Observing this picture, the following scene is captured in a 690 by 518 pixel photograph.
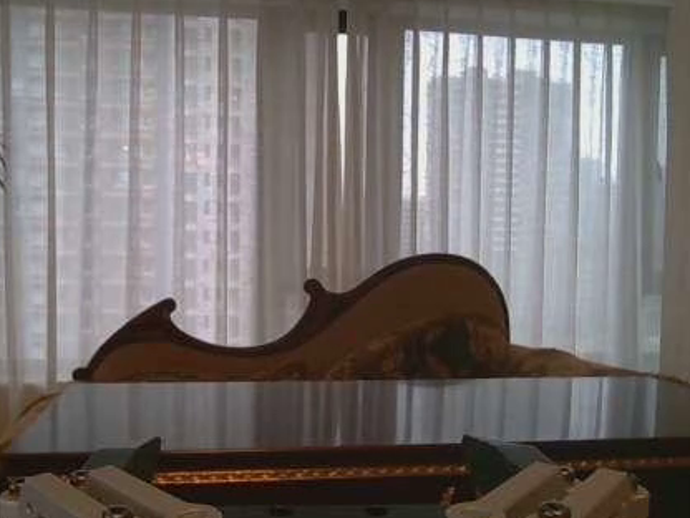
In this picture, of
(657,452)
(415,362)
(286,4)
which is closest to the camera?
(657,452)

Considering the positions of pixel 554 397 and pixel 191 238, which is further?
pixel 191 238

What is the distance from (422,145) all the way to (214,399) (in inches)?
95.68

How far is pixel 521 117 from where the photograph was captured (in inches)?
133.56

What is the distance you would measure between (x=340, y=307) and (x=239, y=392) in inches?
57.34

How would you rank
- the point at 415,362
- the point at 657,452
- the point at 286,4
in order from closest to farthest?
the point at 657,452 → the point at 415,362 → the point at 286,4

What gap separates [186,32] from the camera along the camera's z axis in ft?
9.72

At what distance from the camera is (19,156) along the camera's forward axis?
277.8 cm

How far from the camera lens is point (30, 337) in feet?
9.12

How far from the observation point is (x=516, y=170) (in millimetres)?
3385

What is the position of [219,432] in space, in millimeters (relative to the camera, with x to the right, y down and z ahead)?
(-164, 228, 835)

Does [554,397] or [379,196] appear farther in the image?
[379,196]

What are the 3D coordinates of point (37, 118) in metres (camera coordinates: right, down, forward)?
(-1.358, -0.621, 2.798)

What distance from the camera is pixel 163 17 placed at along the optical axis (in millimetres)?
2938

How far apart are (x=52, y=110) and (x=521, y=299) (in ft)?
7.90

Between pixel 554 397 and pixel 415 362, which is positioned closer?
pixel 554 397

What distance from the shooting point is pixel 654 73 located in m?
3.57

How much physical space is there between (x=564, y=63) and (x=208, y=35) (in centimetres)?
177.8

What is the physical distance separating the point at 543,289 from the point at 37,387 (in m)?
2.48

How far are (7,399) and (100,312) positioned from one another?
567mm

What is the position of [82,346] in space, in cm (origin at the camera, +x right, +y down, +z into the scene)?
(-118.6, 39.2, 283.1)

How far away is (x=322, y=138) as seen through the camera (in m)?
3.13

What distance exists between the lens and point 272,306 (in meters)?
3.06
